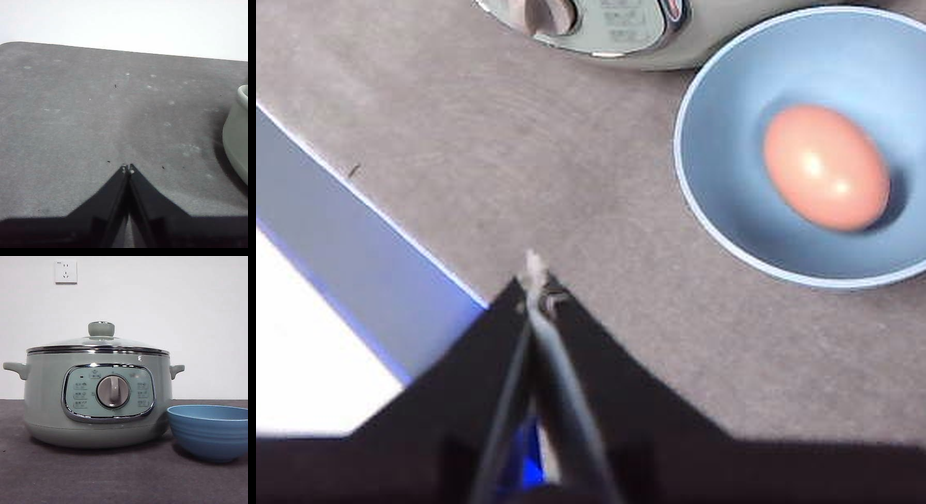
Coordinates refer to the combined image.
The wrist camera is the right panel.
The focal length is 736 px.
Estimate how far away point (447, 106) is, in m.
0.425
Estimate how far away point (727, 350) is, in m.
0.320
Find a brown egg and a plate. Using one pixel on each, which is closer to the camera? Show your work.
Brown egg: at (828, 166), depth ≈ 30.4 cm
Plate: at (720, 128), depth ≈ 33.5 cm
Comparison: 30.4 < 33.5
Closer: brown egg
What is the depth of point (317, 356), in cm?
38.6
